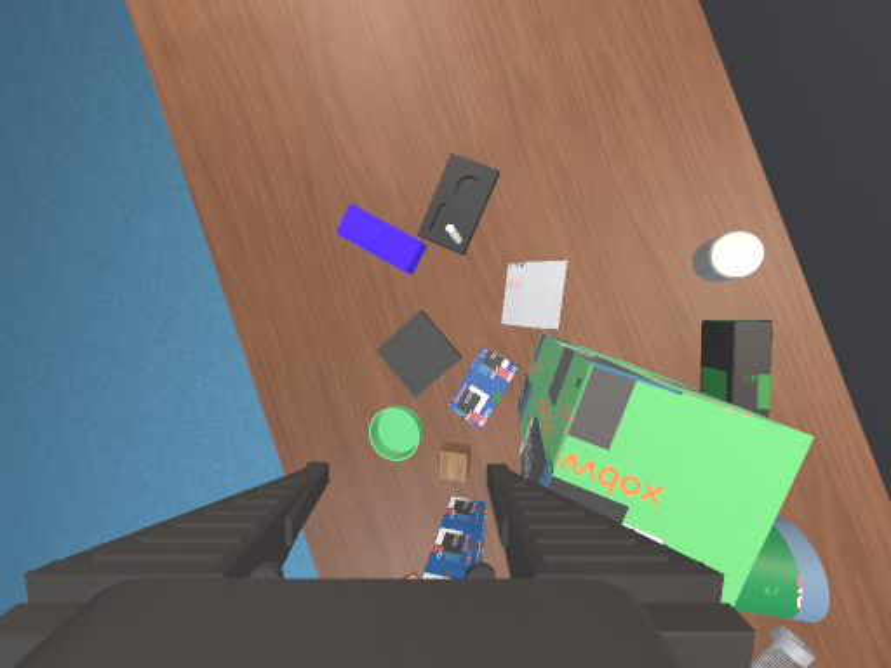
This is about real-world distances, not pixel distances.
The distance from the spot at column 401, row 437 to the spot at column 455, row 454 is 0.07 m.
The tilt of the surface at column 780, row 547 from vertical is 39°.
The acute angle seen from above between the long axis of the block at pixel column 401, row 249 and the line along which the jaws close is 28°.
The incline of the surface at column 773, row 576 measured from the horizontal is 18°.
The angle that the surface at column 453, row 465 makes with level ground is 0°.
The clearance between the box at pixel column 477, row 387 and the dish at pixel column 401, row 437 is 0.03 m.
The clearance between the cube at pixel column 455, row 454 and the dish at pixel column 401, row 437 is 0.02 m.
